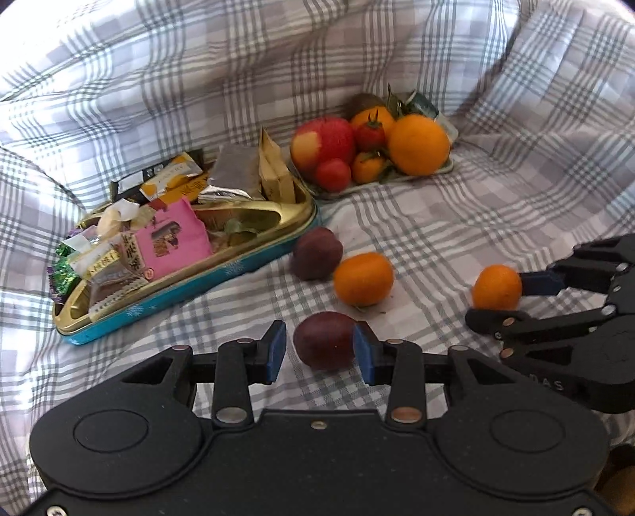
Subtracting the depth of the dark plum near [324, 340] from that of the large orange near [419, 145] gives 105 mm.
Subtracting the depth of the loose mandarin near [363, 279] from that of the red apple near [324, 145] gives 86 mm.
Subtracting the depth of pixel [432, 319] from that of pixel [165, 68] gives 36 mm.
Subtracting the depth of pixel [547, 280] from that of pixel [145, 223] gives 88 mm.
Seen from the camera, the checked cloth near [457, 222] lies at a depth of 259 mm.
Measured in 3D, the distance from the dark plum near [324, 340] to pixel [256, 16] is 360 mm.
